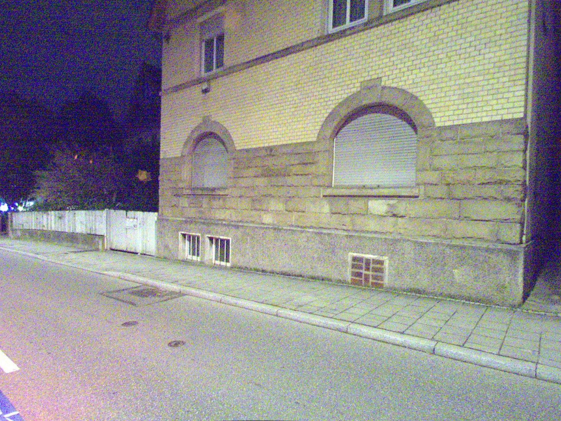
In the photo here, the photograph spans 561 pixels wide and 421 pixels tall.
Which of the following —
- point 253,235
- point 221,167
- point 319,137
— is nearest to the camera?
point 319,137

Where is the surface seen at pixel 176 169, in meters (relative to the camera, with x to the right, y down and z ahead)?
(-3.06, -1.18, 10.14)

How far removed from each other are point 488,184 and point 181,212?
7585mm

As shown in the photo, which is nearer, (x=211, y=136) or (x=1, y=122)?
(x=211, y=136)

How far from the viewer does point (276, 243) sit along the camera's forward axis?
7795 millimetres

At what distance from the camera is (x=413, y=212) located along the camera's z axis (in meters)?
6.05

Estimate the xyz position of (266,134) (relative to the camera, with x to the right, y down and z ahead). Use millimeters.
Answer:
(-331, -1706, 8057)

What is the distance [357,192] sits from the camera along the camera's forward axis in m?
6.63

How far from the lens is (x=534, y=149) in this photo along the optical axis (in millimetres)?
5339

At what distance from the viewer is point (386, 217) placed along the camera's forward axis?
6338mm

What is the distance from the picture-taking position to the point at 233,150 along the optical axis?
8.76 m

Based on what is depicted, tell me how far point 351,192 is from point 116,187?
46.3 feet

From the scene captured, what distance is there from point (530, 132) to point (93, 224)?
13961mm

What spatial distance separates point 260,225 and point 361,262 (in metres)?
2.55

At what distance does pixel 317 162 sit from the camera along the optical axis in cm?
721

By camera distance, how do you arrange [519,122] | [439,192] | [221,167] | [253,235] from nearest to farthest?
[519,122]
[439,192]
[253,235]
[221,167]

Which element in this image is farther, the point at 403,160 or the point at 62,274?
the point at 62,274

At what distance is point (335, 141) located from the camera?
23.6 feet

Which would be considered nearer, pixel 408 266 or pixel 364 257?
pixel 408 266

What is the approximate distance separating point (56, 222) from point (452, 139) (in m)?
17.0

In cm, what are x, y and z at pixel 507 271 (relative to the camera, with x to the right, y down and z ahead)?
(321, 84, 517)

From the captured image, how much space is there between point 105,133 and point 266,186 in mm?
37266

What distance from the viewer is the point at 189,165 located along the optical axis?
997 cm
